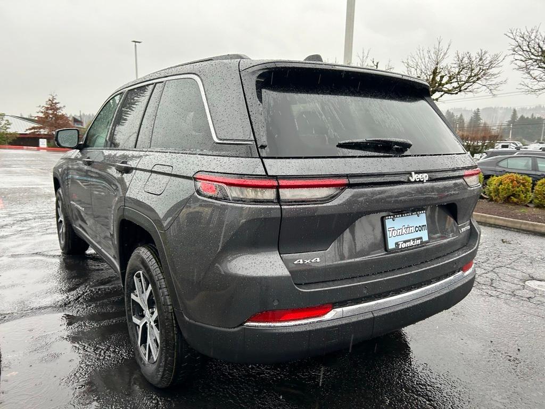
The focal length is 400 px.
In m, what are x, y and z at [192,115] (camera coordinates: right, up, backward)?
(-0.45, 0.50, -2.24)

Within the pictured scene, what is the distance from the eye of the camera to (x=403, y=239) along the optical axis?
84.6 inches

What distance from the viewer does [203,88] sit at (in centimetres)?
220

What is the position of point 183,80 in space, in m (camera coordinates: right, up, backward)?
(-0.54, 0.75, -2.42)

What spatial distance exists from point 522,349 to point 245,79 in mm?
2860

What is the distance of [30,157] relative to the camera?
25.1 metres

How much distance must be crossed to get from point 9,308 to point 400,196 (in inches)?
137

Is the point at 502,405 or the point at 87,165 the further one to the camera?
the point at 87,165

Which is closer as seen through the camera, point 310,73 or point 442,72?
point 310,73

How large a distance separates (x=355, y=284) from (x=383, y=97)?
1.19 m

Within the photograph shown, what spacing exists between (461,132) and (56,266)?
50934 millimetres

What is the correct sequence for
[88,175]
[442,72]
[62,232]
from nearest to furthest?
[88,175], [62,232], [442,72]

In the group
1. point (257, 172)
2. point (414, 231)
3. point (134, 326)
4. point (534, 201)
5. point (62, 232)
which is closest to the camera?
point (257, 172)

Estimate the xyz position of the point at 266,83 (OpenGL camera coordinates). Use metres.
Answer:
(-0.03, 0.61, -2.01)

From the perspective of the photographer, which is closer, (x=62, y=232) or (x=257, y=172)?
(x=257, y=172)

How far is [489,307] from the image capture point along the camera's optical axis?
378 centimetres

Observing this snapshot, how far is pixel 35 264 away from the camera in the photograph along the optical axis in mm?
4684

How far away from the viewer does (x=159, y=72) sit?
2.82 metres

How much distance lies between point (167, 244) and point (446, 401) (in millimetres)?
1890

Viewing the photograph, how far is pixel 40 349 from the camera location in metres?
2.88

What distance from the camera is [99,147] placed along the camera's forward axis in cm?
362

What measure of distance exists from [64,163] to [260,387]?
3.52 m

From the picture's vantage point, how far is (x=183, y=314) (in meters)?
2.03
